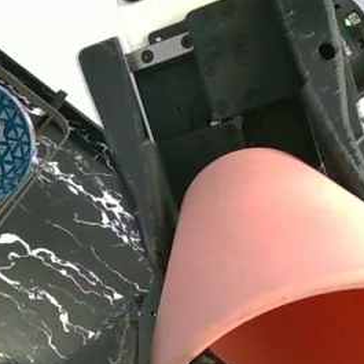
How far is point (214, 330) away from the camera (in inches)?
3.64

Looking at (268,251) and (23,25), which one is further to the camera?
(23,25)

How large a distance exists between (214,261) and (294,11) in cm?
14.5

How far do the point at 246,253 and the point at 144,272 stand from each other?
0.563 metres

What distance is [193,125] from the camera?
0.848 feet

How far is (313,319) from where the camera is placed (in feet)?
0.557

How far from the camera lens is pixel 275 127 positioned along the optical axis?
9.81 inches

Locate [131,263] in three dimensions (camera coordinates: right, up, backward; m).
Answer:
(-0.063, -0.101, -0.659)

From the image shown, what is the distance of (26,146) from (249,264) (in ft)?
1.415

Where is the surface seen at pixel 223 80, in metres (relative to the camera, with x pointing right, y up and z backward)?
(0.018, 0.045, -0.249)

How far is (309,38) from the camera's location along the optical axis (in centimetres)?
22.3

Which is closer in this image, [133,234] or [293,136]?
[293,136]

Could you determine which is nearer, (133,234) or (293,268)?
(293,268)

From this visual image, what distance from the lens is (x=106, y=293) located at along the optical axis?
23.79 inches

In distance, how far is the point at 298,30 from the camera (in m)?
0.225

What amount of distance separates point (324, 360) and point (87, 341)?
429 mm

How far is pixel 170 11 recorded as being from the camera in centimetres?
26.5
